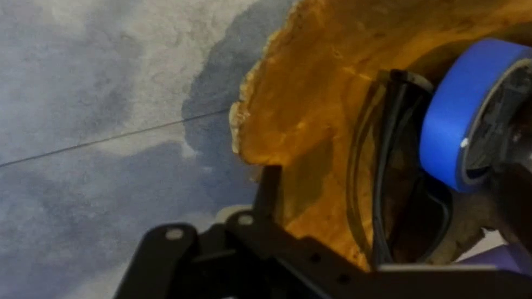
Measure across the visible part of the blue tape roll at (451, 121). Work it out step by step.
True size ≈ 8.7 cm
Edge pixels: (439, 179), (504, 41)
Size in pixels = √((504 − 439)² + (179 − 41)²) = 153 px
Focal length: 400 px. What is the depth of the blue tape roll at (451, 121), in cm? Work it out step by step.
Distance = focal length × true size ÷ size in pixels = 400 × 8.7 ÷ 153 = 22.7 cm
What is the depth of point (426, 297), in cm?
8.6
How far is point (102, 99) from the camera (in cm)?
21.5
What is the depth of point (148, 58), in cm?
21.3
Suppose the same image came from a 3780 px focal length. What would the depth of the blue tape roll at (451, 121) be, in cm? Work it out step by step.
Distance = focal length × true size ÷ size in pixels = 3780 × 8.7 ÷ 153 = 214.9 cm
